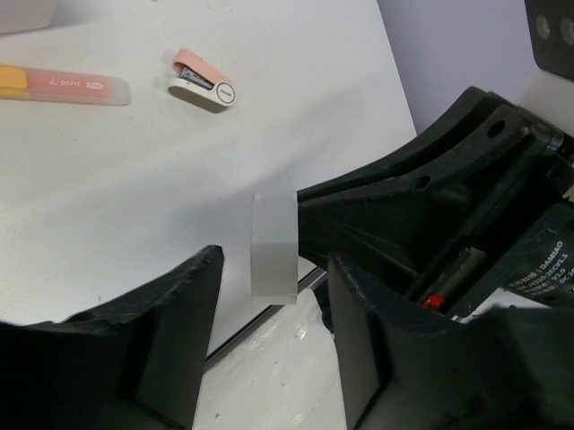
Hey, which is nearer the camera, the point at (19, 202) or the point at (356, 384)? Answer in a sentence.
Checking the point at (19, 202) against the point at (356, 384), the one with less depth is the point at (356, 384).
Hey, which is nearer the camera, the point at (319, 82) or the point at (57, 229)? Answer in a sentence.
Checking the point at (319, 82) against the point at (57, 229), the one with less depth is the point at (57, 229).
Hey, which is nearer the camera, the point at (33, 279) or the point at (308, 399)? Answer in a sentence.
Checking the point at (33, 279) against the point at (308, 399), the one with less depth is the point at (33, 279).
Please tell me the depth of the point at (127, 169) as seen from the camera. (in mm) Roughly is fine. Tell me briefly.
The point at (127, 169) sits 315 millimetres from the camera.
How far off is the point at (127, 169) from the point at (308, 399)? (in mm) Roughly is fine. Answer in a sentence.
The vector from the point at (308, 399) to the point at (127, 169) has a length of 343 millimetres.
